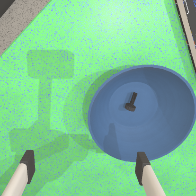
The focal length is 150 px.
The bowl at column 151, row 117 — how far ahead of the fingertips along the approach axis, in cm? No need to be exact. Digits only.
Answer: 9
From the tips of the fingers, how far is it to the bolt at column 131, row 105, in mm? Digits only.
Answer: 101
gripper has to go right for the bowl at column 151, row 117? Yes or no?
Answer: yes
